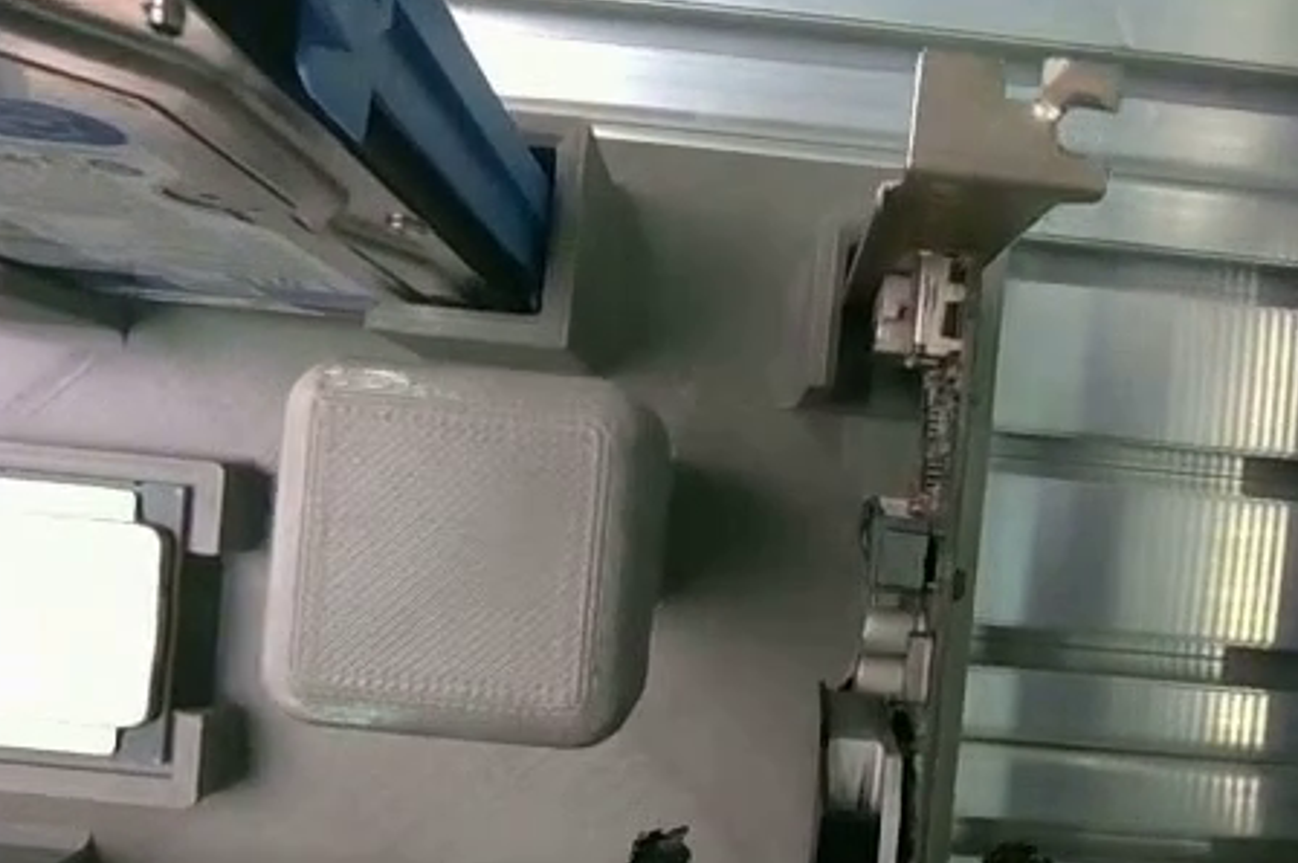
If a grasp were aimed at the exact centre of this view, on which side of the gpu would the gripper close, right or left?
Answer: left
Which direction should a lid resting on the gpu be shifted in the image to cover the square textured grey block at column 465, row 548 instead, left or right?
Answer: left
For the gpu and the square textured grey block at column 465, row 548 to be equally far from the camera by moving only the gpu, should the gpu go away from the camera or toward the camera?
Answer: toward the camera
